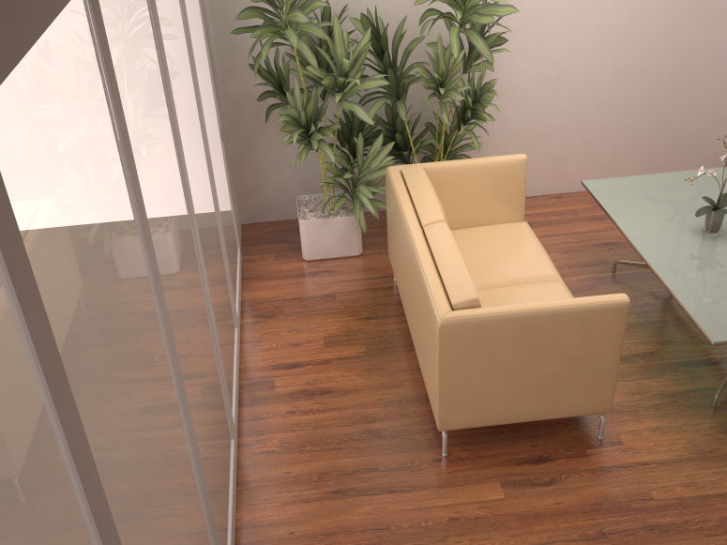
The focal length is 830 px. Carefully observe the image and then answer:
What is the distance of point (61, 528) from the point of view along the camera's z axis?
132cm

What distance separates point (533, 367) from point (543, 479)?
544 millimetres

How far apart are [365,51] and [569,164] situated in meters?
2.22

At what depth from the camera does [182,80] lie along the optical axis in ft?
12.1

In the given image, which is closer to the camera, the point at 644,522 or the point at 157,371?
the point at 157,371

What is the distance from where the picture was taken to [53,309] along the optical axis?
144 cm

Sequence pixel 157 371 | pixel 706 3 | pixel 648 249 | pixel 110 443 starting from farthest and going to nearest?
pixel 706 3 → pixel 648 249 → pixel 157 371 → pixel 110 443

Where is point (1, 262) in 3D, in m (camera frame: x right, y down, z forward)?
(-0.53, -0.01, 1.22)

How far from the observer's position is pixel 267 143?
613 centimetres

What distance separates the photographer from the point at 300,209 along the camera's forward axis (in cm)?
589

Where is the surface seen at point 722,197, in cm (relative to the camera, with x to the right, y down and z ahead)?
(196, -40, 464)

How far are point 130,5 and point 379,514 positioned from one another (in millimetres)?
2315

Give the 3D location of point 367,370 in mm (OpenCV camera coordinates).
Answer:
(21, 552, 4666)

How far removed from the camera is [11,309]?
4.07 feet

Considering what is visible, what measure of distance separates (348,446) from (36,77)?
2.89 metres

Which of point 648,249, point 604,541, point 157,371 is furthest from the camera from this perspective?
point 648,249

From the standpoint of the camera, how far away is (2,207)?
1.24 meters

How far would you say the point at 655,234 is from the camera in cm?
470

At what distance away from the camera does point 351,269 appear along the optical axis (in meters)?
5.69

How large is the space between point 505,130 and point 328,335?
7.50ft

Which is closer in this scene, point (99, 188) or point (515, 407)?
point (99, 188)

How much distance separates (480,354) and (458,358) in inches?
4.1

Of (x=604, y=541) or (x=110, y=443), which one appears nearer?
(x=110, y=443)
